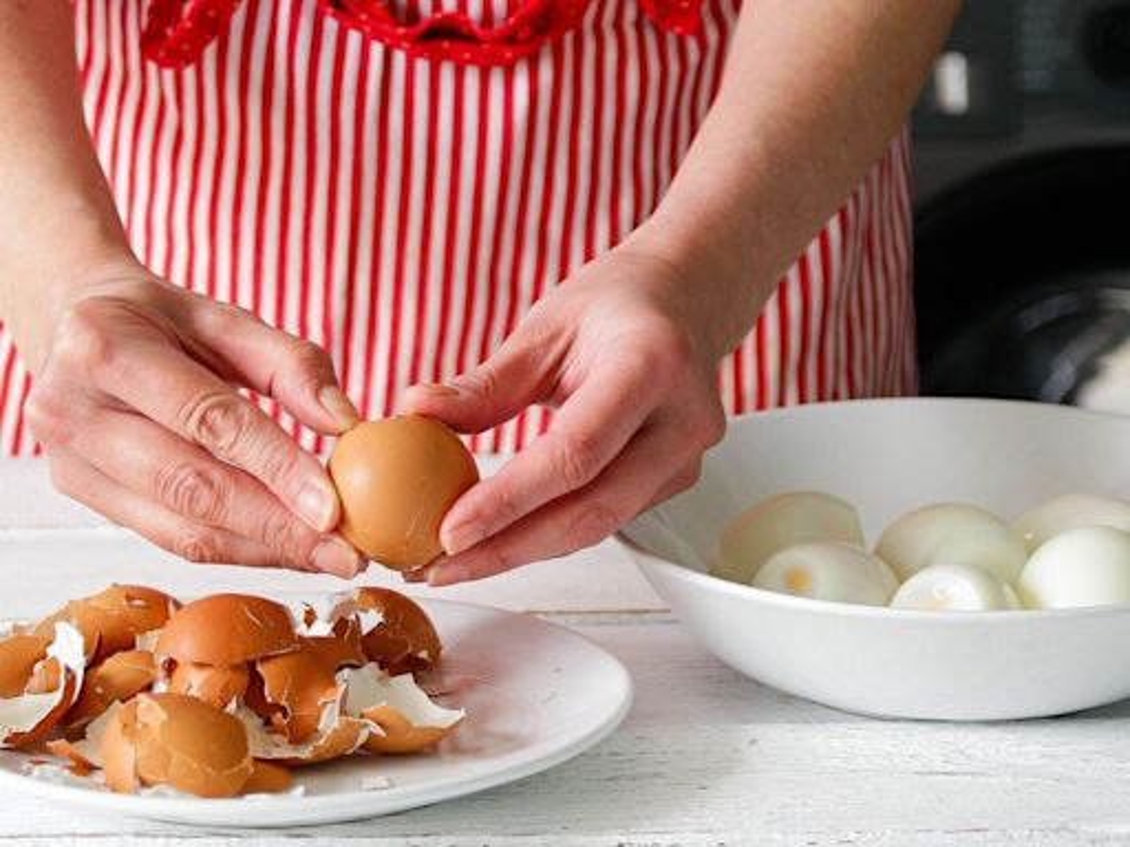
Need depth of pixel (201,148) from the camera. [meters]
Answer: 1.339 meters
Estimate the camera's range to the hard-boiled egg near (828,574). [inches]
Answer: 39.6 inches
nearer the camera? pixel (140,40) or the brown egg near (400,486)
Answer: The brown egg near (400,486)
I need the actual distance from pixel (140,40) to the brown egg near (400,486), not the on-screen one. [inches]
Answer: 16.2 inches
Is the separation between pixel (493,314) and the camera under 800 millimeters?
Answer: No
